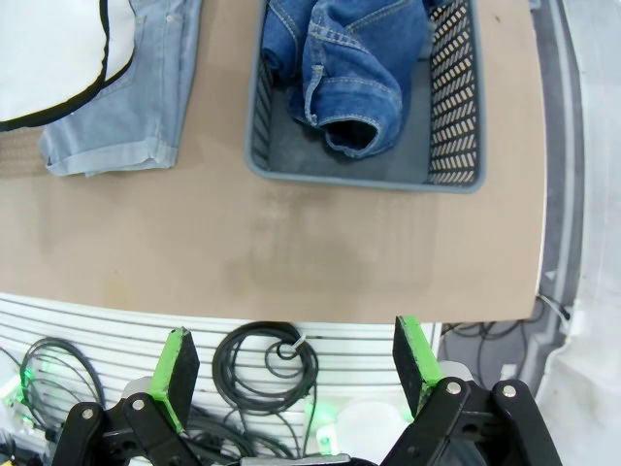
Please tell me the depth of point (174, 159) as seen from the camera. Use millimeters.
roughly 402 mm
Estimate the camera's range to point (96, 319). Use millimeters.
roughly 565 mm
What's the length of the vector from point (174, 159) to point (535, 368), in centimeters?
roughly 181.1 cm
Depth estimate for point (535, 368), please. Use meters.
roughly 1.438 m
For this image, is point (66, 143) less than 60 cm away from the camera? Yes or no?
yes
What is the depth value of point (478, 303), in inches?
roughly 17.6 in
